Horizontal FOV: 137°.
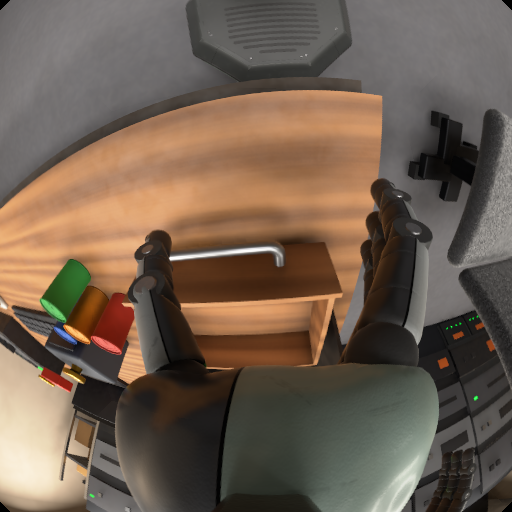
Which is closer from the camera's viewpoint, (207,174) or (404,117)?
(207,174)

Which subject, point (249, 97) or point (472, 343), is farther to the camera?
point (472, 343)

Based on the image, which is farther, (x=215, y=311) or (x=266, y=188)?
(x=215, y=311)

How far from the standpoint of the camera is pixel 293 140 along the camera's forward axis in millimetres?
183

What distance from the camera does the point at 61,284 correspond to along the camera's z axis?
0.25 meters

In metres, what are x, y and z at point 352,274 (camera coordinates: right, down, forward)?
(0.144, 0.028, 0.296)

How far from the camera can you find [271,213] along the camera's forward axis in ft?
0.78

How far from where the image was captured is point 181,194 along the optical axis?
222 mm

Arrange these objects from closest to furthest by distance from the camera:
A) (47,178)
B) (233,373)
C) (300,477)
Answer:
(300,477) < (233,373) < (47,178)

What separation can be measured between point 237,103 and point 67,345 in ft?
1.80

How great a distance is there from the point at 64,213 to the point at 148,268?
280 millimetres

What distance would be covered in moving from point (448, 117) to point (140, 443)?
130.1 centimetres

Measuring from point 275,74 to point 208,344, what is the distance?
74.5 cm

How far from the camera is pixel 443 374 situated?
1.34 m

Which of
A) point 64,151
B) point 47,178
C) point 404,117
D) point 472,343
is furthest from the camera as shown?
point 472,343

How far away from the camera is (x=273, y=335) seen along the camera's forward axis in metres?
0.35

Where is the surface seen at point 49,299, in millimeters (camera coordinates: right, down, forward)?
(-326, 69, 220)

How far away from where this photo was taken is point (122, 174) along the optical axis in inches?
7.97

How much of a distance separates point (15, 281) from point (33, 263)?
0.27 m

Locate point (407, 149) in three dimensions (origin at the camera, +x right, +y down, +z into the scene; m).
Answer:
(0.750, -0.527, 0.780)

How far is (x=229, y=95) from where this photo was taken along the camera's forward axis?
0.19 m

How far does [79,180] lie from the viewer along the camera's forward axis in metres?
0.20

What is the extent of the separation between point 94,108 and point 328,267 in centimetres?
122.6
